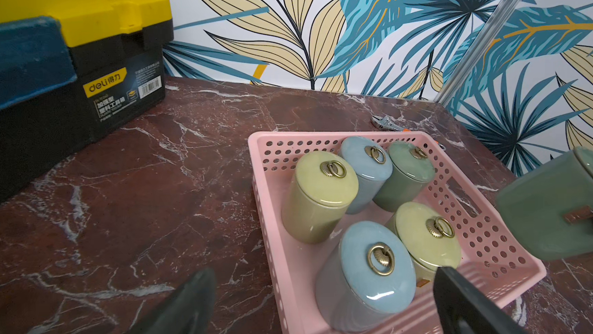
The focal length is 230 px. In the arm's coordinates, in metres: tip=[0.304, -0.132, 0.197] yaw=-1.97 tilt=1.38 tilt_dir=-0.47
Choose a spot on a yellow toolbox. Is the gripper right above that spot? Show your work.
Yellow toolbox: pixel (77, 12)
Where the gripper would land: below the picture
Offset right in the picture ≈ -0.238 m
Offset up in the picture ≈ 0.200 m
Picture right, in the arm's axes = (cos(yaw), sin(yaw)) = (cos(-1.97), sin(-1.97)) = (-0.389, -0.921)
Picture up, in the arm's axes = (-sin(yaw), cos(yaw)) = (0.921, -0.389)
Move = offset right * picture right + offset up * picture up = -0.238 * (-0.389, -0.921) + 0.200 * (0.921, -0.389) = (0.277, 0.141) m
New position = tip + move = (0.304, -0.132) + (0.277, 0.141) = (0.581, 0.009) m
Length of the move = sqrt(0.277^2 + 0.141^2) = 0.311 m
Lined up (within 0.02 m)? 0.311 >= 0.02, so no
